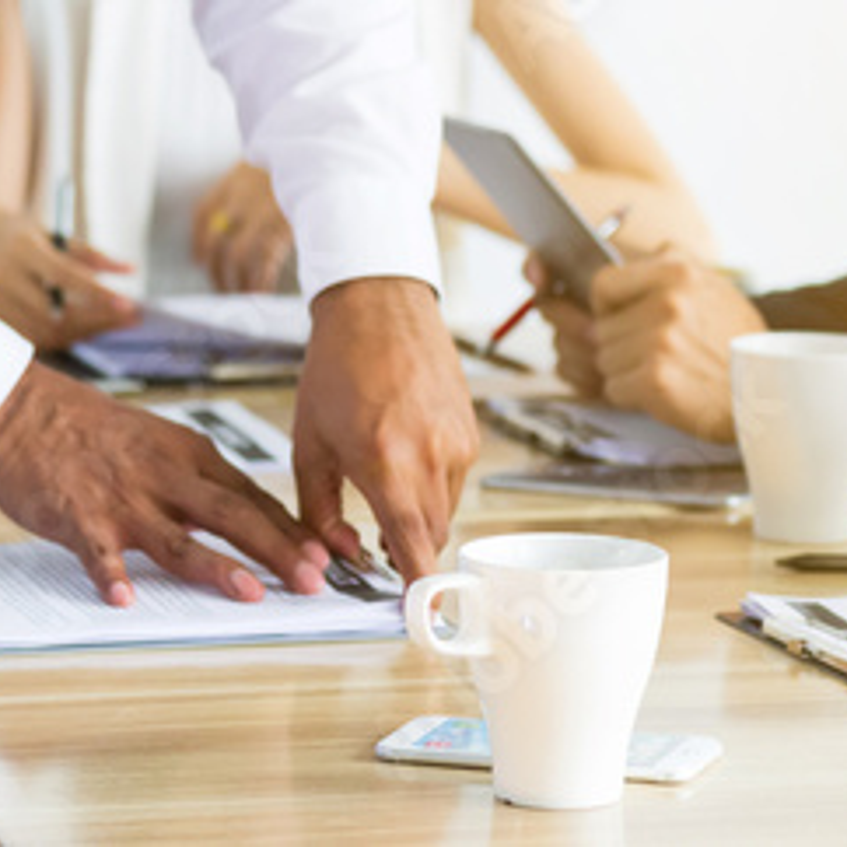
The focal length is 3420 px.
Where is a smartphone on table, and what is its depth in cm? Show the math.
Location: (481, 750)
Edge pixels: (383, 740), (715, 757)
Size in the image = √((715 − 383)² + (757 − 740)²) = 332 px
Actual size ≈ 13.7 cm
Depth = focal length × actual size / size in the image = 3420 × 13.7 / 332 = 141.1 cm
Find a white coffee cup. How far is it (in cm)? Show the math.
Location: (551, 656)
Edge pixels: (533, 537), (575, 806)
Size in the image = √((575 − 533)² + (806 − 537)²) = 272 px
Actual size ≈ 10.8 cm
Depth = focal length × actual size / size in the image = 3420 × 10.8 / 272 = 135.8 cm
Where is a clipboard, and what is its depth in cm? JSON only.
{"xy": [838, 673], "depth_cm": 155.5}
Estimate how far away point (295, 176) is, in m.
1.955
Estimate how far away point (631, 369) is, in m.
2.131
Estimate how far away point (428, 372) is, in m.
1.764
